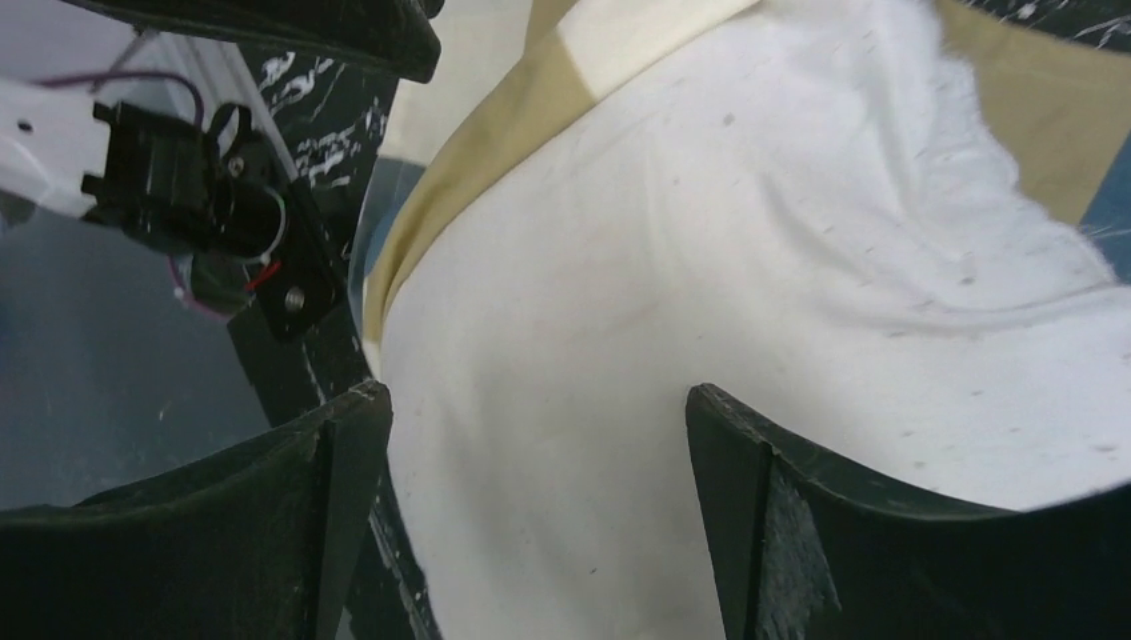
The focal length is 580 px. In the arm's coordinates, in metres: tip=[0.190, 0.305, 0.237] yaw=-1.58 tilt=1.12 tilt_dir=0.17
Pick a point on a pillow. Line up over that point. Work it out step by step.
Pillow: pixel (747, 267)
Going straight down, the gripper lands at: (570, 402)
Gap right in the image ≈ 0.054 m
Gap up in the image ≈ 0.032 m
Image right, in the arm's axes = (cos(yaw), sin(yaw)) = (cos(-1.58), sin(-1.58)) = (-0.009, -1.000)
Image up, in the arm's axes = (-sin(yaw), cos(yaw)) = (1.000, -0.009)
Move = gap right × image right + gap up × image up = 0.054 × (-0.009, -1.000) + 0.032 × (1.000, -0.009) = (0.032, -0.054) m
Target = tip + move = (0.190, 0.305) + (0.032, -0.054) = (0.222, 0.251) m
Length of the move = √(0.032² + (-0.054)²) = 0.063 m
Lined up before the move (within 0.02 m)? 0.063 ≥ 0.02, so no
